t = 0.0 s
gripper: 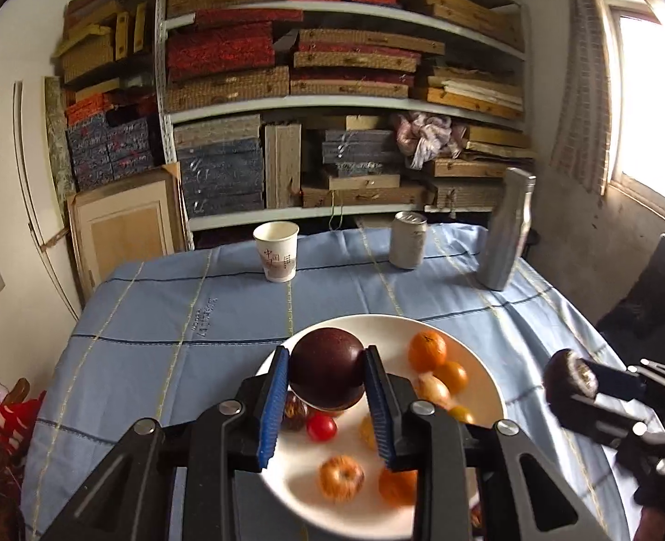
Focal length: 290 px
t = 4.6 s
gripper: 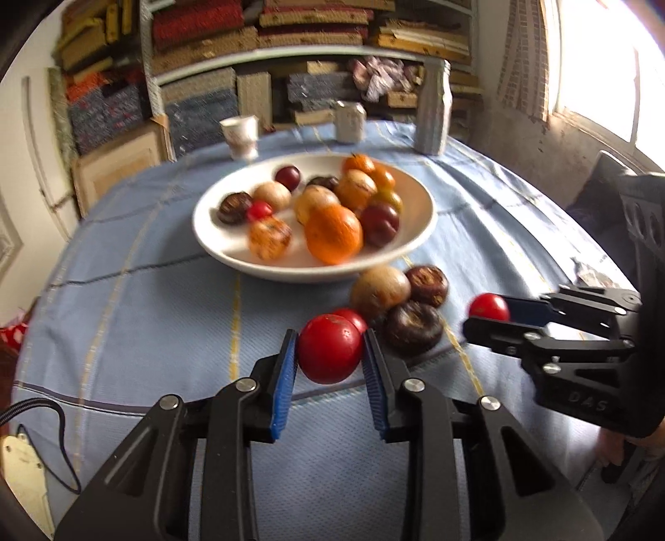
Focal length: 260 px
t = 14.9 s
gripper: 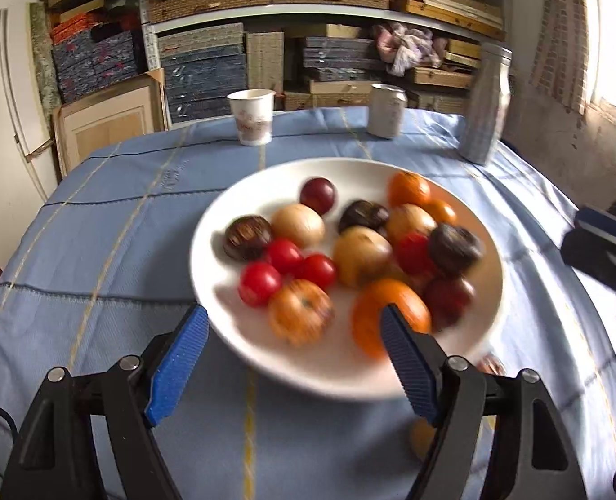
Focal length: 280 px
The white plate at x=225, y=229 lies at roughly 8.5 in from the camera.
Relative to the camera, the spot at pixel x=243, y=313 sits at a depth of 7.2 in.
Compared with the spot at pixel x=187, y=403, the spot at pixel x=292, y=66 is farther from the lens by 39.9 in.
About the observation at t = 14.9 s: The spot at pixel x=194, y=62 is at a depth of 37.5 in.
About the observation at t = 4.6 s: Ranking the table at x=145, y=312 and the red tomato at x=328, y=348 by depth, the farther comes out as the table.
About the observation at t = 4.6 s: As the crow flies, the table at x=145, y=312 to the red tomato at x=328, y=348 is 7.6 in.
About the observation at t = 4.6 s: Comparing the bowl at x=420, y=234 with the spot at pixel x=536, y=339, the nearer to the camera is the spot at pixel x=536, y=339.
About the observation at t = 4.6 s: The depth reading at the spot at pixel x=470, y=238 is 10.2 in.
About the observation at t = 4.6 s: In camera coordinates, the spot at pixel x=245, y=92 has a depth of 39.8 in.
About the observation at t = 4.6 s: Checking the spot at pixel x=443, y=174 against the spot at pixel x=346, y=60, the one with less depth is the spot at pixel x=443, y=174.
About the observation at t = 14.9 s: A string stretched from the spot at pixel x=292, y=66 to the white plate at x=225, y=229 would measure 51.3 in.
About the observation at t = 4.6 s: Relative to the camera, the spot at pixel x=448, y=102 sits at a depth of 15.0 in.
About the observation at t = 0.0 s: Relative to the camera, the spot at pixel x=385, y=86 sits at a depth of 42.1 in.
